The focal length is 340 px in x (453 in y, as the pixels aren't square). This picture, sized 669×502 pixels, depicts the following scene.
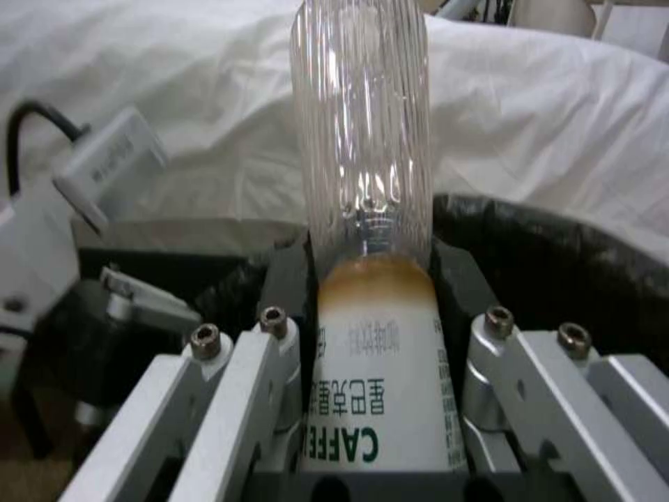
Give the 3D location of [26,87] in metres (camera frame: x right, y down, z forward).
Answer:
(-0.325, -0.127, 0.355)

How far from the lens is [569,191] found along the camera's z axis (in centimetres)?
40.5

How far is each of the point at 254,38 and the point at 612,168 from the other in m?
0.439

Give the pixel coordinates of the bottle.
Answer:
[362,160]

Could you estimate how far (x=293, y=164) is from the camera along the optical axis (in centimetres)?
38.7

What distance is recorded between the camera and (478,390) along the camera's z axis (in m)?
0.083

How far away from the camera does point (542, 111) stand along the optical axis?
1.298 ft

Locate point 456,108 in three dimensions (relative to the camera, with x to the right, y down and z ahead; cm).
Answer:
(13.5, -11.9, 38.2)

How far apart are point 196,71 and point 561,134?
420 mm

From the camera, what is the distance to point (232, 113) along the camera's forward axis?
1.223 ft

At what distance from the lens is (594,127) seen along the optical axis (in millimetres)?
400

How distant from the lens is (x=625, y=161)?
0.408m

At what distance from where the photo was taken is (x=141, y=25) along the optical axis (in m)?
0.377

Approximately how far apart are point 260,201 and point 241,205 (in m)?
0.023

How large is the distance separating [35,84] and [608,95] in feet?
2.108
